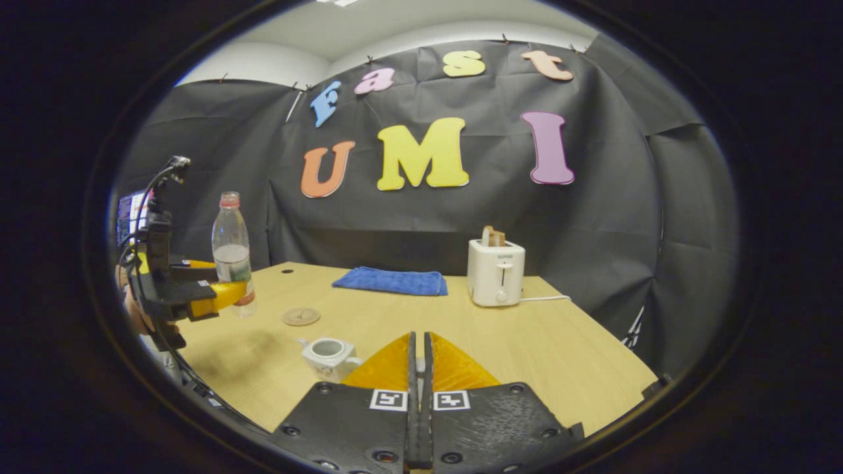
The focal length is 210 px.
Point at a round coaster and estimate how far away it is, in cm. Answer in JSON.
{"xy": [299, 316], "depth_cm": 38.8}
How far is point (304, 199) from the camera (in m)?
0.895
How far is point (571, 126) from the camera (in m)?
0.465
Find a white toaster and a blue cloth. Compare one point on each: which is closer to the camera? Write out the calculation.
White toaster: at (496, 262), depth ≈ 46.4 cm
Blue cloth: at (364, 278), depth ≈ 65.7 cm
Depths: 46.4 < 65.7
Closer to the camera: white toaster
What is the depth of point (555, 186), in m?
0.554
